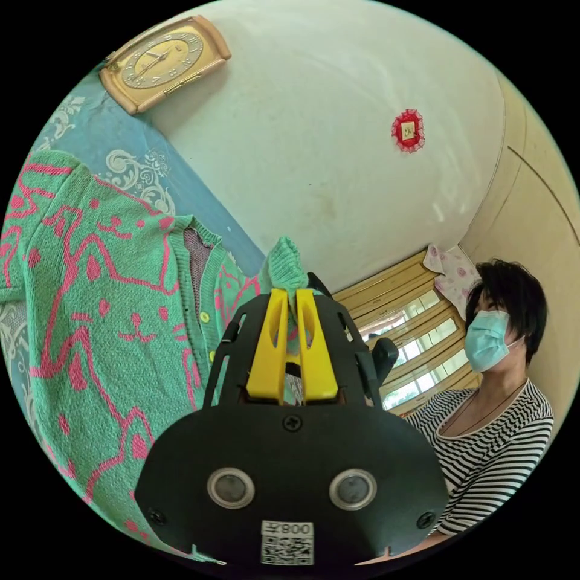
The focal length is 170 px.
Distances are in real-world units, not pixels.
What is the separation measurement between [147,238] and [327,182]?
2.909 feet

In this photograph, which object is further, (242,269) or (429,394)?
(429,394)

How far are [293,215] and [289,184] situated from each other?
7.98 inches

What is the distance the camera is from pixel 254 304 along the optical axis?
0.347 ft

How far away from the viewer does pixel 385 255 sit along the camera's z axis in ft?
5.445

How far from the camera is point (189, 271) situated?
34.2 cm

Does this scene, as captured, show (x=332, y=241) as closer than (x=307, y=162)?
No

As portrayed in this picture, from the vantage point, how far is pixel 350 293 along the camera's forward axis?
6.409ft

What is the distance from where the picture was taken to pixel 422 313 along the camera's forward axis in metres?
1.588

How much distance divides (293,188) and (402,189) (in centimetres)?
82.1

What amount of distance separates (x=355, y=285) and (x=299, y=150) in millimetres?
1645

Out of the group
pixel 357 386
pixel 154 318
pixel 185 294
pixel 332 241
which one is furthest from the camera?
pixel 332 241

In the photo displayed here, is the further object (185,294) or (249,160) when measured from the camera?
(249,160)

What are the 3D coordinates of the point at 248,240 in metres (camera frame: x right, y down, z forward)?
(-0.235, -0.295, 0.872)

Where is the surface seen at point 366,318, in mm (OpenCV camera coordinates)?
(839, 266, 1783)

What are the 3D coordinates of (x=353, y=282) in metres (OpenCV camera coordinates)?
(0.752, -0.152, 1.989)

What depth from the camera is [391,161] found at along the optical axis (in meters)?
0.722

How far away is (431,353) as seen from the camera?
1.411m

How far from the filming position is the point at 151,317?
0.704ft

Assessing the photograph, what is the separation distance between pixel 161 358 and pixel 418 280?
232.1cm

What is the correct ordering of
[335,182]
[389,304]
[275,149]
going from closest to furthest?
1. [275,149]
2. [335,182]
3. [389,304]

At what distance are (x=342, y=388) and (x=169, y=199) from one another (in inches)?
21.95

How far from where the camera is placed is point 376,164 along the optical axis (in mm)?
732
